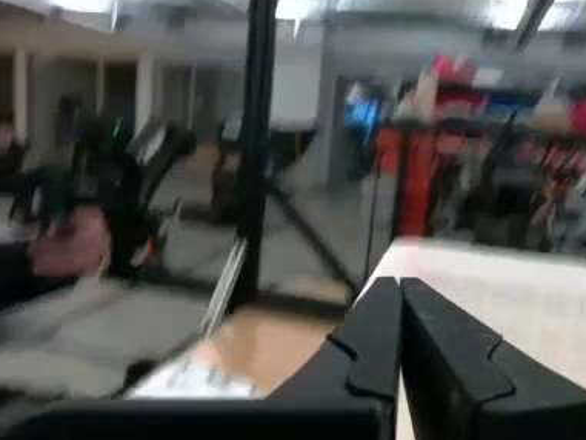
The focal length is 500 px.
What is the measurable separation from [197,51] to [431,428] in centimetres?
469.0

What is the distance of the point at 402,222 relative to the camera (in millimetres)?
2448

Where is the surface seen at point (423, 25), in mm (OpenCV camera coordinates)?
(1081, -1605, 3978)

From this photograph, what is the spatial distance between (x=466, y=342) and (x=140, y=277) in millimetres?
869

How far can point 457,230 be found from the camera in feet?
1.875

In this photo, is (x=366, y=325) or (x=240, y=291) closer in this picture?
(x=366, y=325)

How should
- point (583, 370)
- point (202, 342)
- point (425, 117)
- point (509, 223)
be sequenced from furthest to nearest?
1. point (425, 117)
2. point (202, 342)
3. point (509, 223)
4. point (583, 370)

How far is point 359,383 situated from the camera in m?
0.061

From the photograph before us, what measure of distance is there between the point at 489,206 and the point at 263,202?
36.1 centimetres

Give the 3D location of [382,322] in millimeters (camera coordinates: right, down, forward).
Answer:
(14, 16, 79)

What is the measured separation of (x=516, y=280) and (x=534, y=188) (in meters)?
0.188

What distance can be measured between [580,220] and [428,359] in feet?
6.750

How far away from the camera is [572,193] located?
71.84 inches

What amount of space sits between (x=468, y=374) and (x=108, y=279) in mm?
903

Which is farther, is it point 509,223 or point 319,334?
point 319,334

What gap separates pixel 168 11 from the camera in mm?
4433

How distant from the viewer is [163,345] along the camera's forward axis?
682mm

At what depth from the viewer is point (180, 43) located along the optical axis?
4.451 m

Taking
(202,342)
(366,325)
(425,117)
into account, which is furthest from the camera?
(425,117)

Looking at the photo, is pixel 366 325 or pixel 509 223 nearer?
pixel 366 325

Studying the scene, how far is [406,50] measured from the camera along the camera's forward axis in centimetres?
404.8

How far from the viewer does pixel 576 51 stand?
3412 millimetres

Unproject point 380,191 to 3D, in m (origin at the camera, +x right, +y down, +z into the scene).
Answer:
(0.456, -0.146, 2.528)
